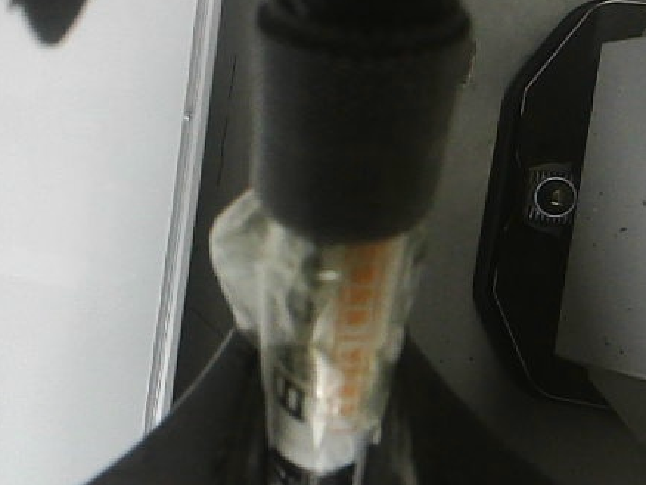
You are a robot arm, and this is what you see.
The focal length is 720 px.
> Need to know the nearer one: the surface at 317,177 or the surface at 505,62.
The surface at 317,177.
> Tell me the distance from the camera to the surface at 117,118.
38.8 cm.
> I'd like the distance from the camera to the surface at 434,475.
8.0 cm.
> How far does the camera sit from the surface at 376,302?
8.9 cm.
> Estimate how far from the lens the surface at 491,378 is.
108.0 cm.
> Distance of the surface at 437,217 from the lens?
108.6 cm.
